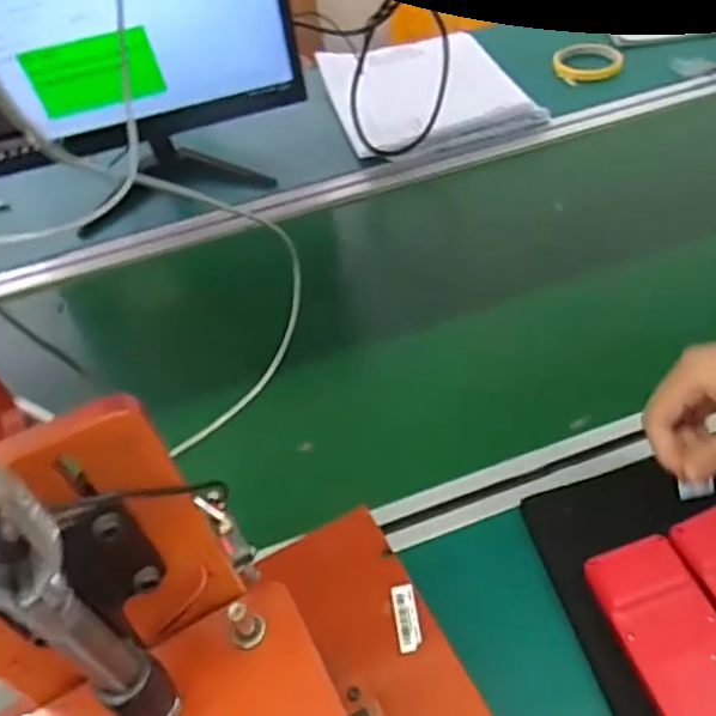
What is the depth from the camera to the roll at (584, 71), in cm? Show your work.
Edge pixels: (552, 67), (624, 56)
True span across the line of sight ≈ 10.2 cm
Apparent span = sqrt((624 - 552)^2 + (67 - 56)^2) = 73 px
Focal length ≈ 720 px
Depth = focal length * true span / apparent span = 720 * 10.2 / 73 = 100.6 cm
